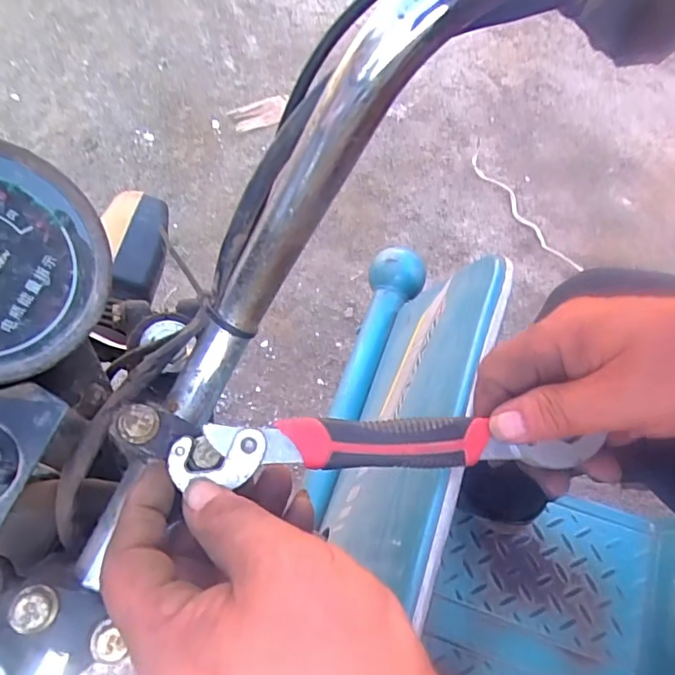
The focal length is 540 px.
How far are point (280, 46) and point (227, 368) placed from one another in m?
1.463

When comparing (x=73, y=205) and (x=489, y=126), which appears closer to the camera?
(x=73, y=205)

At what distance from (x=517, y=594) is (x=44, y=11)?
74.77 inches

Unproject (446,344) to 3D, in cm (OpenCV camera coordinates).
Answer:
(6.7, 0.4, 33.1)

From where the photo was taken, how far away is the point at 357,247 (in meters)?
1.193

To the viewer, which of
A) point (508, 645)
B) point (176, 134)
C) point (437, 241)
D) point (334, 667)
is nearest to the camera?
point (334, 667)

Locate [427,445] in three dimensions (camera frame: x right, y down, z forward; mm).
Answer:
(41, 49, 244)

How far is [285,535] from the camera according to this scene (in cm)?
18.5

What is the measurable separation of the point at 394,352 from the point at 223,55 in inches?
52.10

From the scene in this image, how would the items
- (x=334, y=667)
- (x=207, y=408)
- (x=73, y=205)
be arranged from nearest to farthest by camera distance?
1. (x=334, y=667)
2. (x=73, y=205)
3. (x=207, y=408)

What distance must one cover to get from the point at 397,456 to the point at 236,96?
1.394 m

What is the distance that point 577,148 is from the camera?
1277mm

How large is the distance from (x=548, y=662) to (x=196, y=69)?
4.982 feet

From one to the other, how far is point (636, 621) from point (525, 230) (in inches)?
30.39

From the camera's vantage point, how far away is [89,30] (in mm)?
1537

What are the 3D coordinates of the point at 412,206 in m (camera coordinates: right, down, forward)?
(0.174, -0.306, 1.249)

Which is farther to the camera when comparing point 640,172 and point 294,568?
point 640,172

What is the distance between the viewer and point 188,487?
0.722 feet

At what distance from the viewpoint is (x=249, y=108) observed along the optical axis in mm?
1390

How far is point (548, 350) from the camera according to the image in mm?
247

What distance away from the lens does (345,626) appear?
16.0 cm

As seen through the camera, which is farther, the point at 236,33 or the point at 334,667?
the point at 236,33

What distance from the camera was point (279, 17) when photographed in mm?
1512
